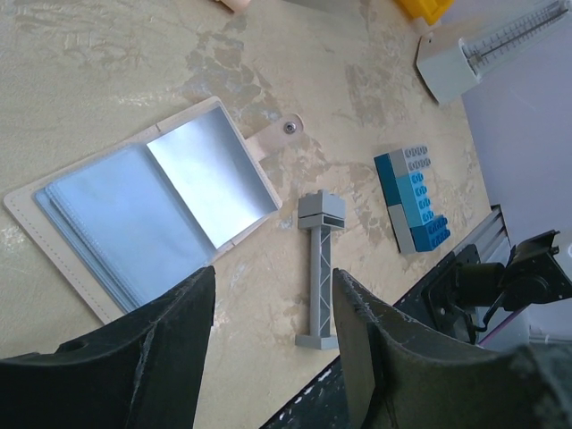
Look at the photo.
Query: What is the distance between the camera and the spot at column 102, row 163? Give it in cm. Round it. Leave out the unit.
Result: 21
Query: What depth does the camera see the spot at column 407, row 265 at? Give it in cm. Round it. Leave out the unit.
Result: 46
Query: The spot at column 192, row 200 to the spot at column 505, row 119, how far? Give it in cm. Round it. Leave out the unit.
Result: 67
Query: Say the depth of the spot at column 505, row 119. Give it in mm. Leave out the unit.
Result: 666
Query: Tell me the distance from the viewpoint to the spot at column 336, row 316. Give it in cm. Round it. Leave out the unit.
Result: 13
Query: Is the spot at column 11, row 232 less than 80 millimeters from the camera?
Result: no
